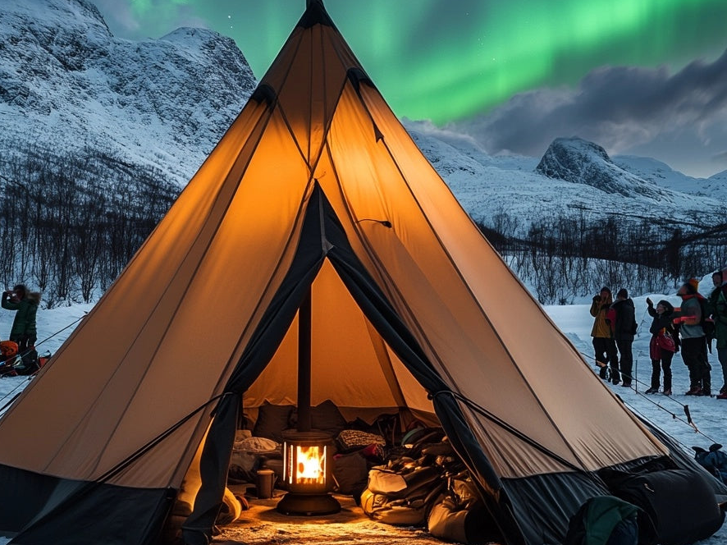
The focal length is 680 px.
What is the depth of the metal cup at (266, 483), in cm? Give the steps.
Edge pixels: (265, 468), (265, 499)
Real size ~ 27.0 cm
Apparent size = 499 - 468 = 31 px
Distance from the camera = focal length * real size / apparent size = 680 * 27.0 / 31 = 592.3 cm
